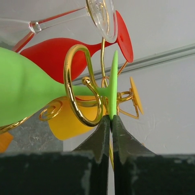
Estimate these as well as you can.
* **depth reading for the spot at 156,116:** 568 millimeters.
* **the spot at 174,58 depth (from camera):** 596 millimeters.
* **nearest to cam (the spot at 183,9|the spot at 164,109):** The spot at 183,9.
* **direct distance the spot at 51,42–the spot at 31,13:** 198 millimeters.
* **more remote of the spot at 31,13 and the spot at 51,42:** The spot at 31,13.
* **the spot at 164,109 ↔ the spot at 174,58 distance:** 188 millimeters.
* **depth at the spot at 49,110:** 259 millimeters.
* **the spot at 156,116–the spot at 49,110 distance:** 410 millimeters.
